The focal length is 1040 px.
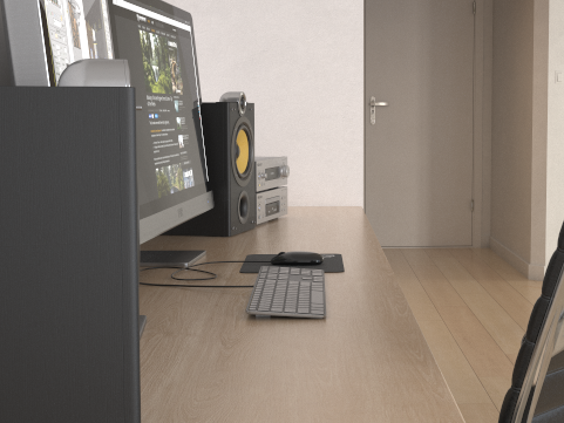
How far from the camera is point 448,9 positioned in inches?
306

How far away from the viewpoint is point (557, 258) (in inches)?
44.9

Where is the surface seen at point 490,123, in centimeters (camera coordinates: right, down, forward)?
(160, -67, 785)

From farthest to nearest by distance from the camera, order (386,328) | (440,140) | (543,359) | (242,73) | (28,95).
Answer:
(440,140), (242,73), (386,328), (543,359), (28,95)

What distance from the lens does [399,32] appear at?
7.81 m

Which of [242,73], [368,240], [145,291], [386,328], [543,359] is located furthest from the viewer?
[242,73]

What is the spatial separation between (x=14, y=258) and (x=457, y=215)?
23.7ft

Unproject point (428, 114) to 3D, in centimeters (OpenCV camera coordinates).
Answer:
(112, -74, 786)

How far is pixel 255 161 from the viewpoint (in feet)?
9.04

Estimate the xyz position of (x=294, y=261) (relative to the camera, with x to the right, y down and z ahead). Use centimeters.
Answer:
(3, 10, 206)

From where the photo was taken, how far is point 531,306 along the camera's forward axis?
554 centimetres

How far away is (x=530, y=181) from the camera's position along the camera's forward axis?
640 centimetres

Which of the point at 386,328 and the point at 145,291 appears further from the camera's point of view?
the point at 145,291

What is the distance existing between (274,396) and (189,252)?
1.12 metres

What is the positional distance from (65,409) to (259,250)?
145 centimetres

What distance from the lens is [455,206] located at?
792 cm

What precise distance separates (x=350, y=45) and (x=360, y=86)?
0.44 feet

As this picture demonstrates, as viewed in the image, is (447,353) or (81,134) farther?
(447,353)

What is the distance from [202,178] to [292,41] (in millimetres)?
1025

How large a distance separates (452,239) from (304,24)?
16.0ft

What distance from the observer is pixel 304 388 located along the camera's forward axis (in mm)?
1165

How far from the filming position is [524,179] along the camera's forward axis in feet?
21.6

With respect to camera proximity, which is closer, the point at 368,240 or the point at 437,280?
the point at 368,240
